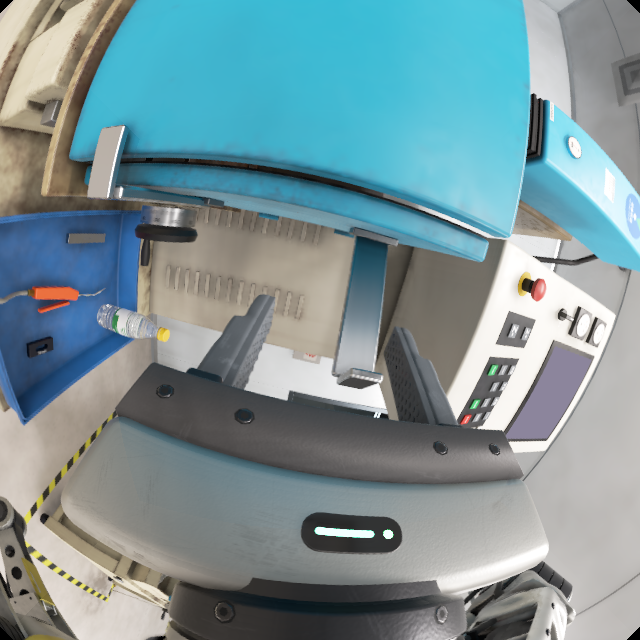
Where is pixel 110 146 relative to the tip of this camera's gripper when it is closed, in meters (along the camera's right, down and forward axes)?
(-0.138, -0.112, -0.048)

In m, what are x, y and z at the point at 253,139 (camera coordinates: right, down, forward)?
(-0.036, -0.099, 0.120)

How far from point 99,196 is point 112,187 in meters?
0.01

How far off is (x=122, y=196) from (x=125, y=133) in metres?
0.04

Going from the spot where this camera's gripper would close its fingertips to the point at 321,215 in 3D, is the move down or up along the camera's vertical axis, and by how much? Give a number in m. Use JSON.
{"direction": "up", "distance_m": 0.088}

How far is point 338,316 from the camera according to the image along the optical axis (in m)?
0.78

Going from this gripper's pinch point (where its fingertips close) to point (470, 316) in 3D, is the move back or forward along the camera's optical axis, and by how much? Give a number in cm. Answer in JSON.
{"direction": "forward", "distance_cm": 22.1}

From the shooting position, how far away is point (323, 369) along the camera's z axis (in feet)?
5.89

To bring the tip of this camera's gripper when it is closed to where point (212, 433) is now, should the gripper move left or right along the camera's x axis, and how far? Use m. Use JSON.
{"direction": "left", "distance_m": 0.030}

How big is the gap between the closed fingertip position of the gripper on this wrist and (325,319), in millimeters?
627

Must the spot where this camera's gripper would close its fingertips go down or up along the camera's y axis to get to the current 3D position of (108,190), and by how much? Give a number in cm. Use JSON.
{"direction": "up", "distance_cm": 8.4}

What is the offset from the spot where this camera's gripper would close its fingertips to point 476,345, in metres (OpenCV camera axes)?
(0.232, 0.035, 0.207)

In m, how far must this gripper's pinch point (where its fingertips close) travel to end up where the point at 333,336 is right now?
0.65

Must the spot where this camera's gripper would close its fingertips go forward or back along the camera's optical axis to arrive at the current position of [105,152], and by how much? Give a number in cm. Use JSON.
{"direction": "back", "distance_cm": 4.7}

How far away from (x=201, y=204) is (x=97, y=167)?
13.4 centimetres

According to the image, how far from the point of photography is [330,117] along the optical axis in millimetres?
116

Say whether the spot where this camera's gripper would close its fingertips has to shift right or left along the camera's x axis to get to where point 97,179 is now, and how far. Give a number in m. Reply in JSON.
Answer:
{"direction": "left", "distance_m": 0.149}

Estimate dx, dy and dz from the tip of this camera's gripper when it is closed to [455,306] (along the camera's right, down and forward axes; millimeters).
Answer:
(230, -27, 274)

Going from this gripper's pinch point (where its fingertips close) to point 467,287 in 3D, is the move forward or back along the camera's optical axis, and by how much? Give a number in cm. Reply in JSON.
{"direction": "forward", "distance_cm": 24.5}

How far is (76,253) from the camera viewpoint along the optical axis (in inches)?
15.65
